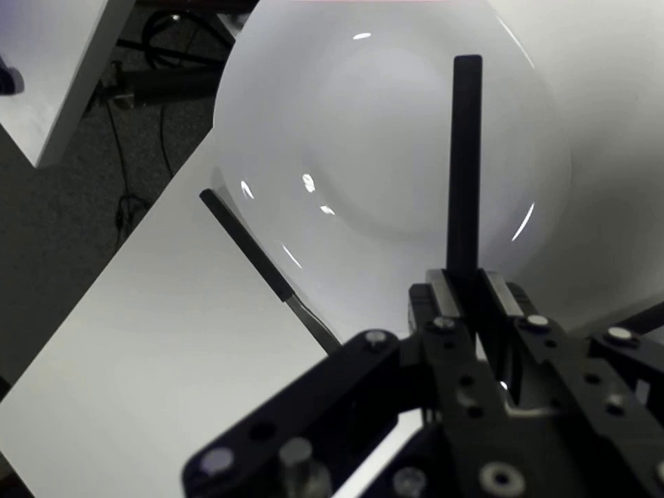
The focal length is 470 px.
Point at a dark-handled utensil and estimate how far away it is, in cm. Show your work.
Pixel: (466, 166)
Edges: (462, 276), (467, 55)
Apparent size = √((467 - 462)² + (276 - 55)²) = 221 px
Real size ≈ 7.7 cm
Distance from the camera = focal length · real size / apparent size = 470 · 7.7 / 221 = 16.4 cm
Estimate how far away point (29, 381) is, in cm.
72.9
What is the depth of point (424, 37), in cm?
26.2
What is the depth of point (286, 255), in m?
0.34
